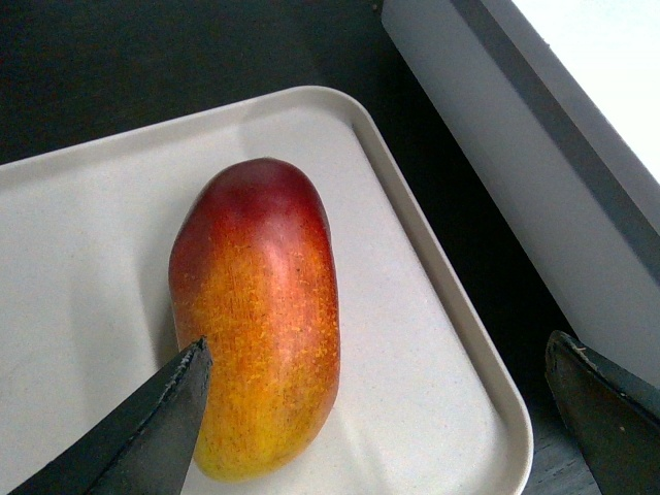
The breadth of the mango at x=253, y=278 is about 55 mm.
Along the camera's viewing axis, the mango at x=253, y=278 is 132 mm out.
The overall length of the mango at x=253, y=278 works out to 109 mm.
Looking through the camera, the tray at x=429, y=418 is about 170 mm away.
